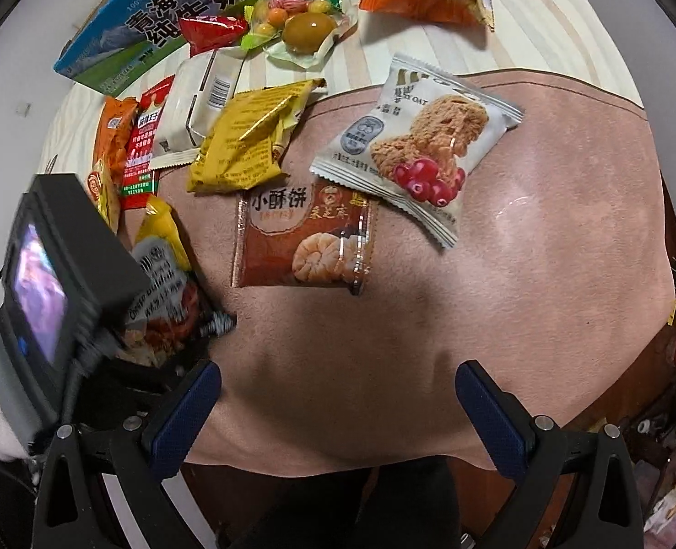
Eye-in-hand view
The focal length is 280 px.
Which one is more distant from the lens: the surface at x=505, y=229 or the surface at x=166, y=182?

the surface at x=166, y=182

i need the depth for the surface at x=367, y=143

142 mm

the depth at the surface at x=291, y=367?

175 mm

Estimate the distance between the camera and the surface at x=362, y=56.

147 mm

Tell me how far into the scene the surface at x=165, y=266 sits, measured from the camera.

164 mm

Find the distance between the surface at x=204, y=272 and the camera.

185 mm

